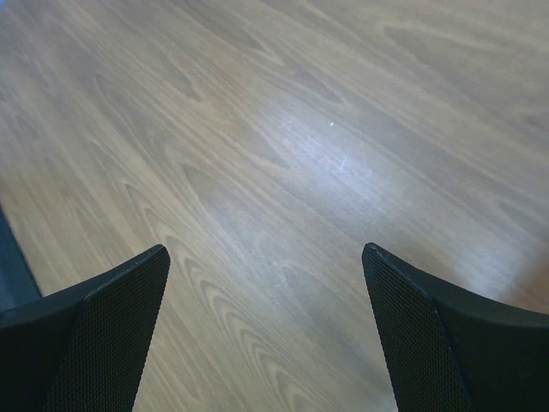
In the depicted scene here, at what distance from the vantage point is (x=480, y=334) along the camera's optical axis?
0.209ft

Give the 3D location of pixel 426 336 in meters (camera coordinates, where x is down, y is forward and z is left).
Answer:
(0.033, 0.087, -0.039)

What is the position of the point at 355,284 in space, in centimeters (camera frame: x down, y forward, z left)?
(6.0, 26.2, -6.1)

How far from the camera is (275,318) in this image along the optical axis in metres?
0.285

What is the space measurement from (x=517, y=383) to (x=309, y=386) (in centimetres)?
23.4

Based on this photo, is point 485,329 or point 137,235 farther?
point 137,235

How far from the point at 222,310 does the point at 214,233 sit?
7.2 cm

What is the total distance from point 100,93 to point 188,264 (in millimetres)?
274

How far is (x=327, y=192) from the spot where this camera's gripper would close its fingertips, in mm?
148

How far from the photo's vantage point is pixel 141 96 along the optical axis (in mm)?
405

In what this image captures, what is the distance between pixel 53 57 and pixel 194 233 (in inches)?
15.69

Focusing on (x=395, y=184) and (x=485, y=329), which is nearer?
(x=485, y=329)

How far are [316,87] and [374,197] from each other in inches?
4.58

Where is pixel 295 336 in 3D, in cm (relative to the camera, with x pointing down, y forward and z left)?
(10.5, 27.5, -1.5)

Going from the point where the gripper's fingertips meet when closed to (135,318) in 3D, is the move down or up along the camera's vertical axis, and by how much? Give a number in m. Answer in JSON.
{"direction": "down", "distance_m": 0.019}

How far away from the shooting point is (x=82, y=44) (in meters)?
0.477

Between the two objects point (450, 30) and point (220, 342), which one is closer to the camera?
point (450, 30)

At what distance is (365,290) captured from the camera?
0.846ft

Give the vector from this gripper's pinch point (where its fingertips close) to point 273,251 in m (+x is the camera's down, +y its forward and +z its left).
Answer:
(0.018, 0.147, -0.003)

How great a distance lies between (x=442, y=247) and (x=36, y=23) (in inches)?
26.79

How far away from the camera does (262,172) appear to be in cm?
31.4

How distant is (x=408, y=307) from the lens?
99 millimetres

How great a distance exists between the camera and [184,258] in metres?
0.336

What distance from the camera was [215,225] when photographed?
1.073 feet

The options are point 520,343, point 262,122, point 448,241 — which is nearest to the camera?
point 520,343

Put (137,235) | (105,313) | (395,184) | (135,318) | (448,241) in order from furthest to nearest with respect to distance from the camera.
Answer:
(137,235) > (395,184) > (448,241) > (135,318) > (105,313)

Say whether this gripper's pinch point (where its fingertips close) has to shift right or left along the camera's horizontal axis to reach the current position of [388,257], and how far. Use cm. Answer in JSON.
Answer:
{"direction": "right", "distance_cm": 4.7}
